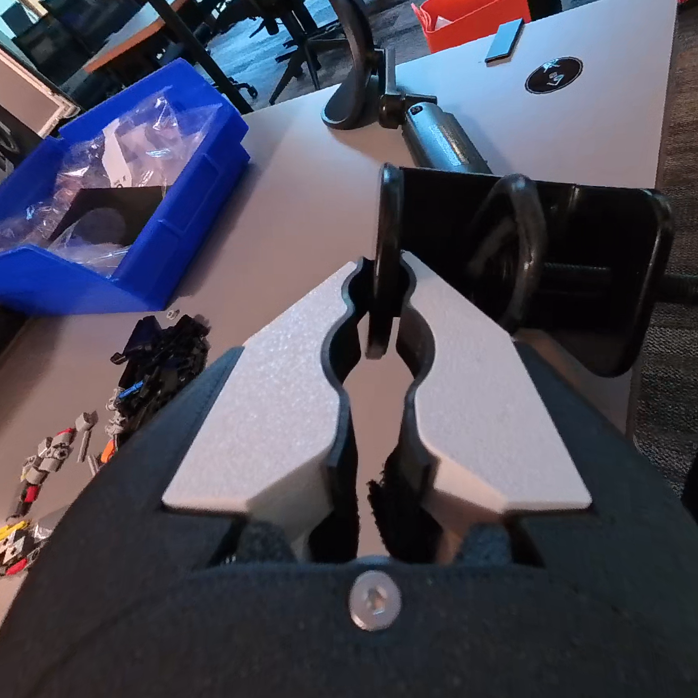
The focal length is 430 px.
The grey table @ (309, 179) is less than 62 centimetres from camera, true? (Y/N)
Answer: Y
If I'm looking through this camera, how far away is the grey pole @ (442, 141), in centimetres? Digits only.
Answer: 22.8
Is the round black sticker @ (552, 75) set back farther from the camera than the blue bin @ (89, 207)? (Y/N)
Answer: N
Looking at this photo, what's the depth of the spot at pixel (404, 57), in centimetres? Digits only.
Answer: 197.2
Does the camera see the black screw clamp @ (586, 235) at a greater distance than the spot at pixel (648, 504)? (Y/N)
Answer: Y
